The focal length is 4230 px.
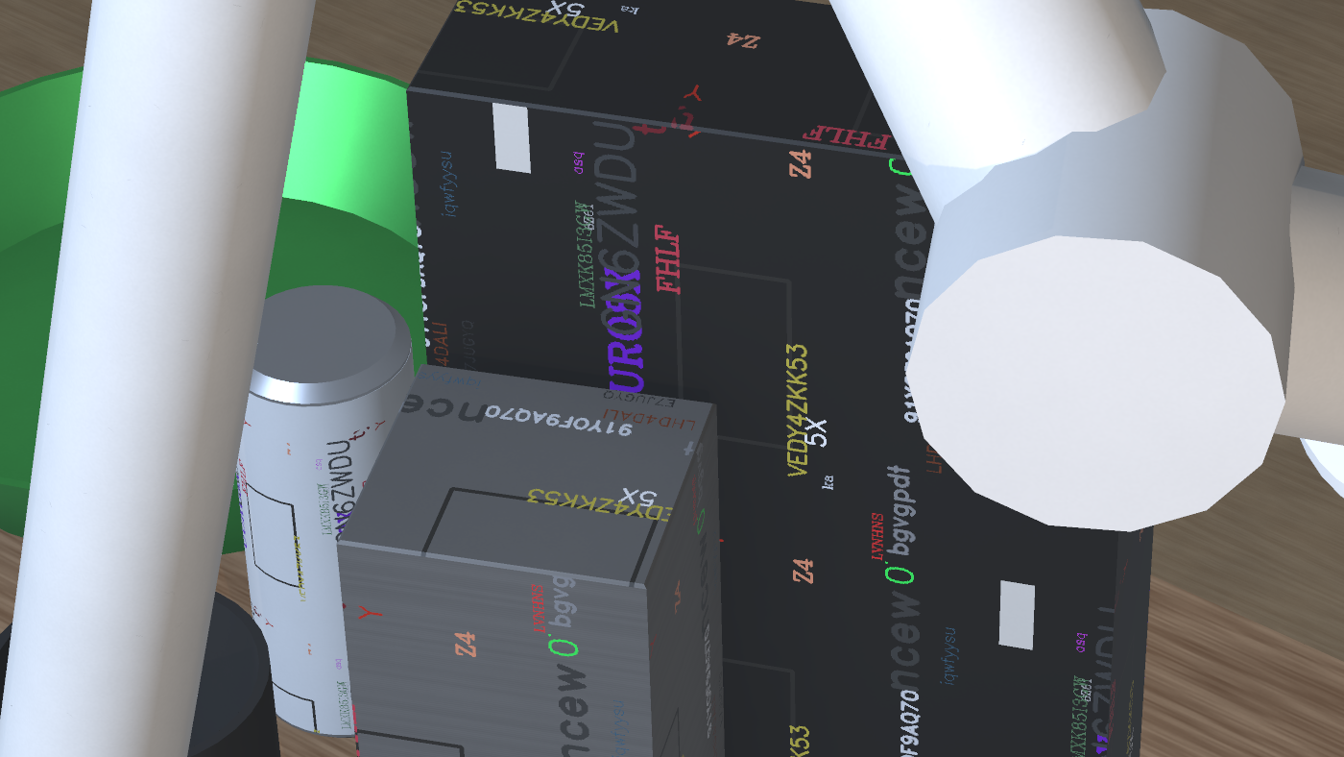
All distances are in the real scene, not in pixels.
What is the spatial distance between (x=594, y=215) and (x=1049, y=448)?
391 mm

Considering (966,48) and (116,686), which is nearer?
(966,48)

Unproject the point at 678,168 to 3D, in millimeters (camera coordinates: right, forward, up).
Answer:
(2, 1019, 51)

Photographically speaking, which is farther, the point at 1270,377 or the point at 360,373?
the point at 360,373

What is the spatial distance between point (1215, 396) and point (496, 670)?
40.6 centimetres

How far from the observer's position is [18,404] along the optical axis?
4.507 feet

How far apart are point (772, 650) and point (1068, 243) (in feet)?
1.601

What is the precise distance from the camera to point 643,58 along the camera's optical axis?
103.4 cm

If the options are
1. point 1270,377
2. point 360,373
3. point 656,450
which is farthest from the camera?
point 360,373

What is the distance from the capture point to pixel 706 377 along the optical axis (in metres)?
1.057

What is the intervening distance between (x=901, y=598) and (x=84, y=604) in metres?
0.238

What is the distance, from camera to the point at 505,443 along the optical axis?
103.8 cm

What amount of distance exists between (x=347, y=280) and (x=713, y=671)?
367mm

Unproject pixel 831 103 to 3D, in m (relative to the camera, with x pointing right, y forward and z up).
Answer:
(0.038, 1.017, 0.066)

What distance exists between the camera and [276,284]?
1.421m

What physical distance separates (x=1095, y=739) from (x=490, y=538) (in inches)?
7.25

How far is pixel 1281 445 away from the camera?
2.541 meters

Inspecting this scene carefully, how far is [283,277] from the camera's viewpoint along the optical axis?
4.673 ft

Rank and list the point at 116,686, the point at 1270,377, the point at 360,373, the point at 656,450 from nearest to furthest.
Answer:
the point at 1270,377 → the point at 116,686 → the point at 656,450 → the point at 360,373

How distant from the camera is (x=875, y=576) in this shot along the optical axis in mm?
1082

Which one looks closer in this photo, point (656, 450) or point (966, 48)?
point (966, 48)

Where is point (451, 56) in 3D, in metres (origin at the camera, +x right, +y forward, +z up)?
(-0.054, 1.037, 0.079)

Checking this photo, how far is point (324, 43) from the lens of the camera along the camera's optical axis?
114.35 inches
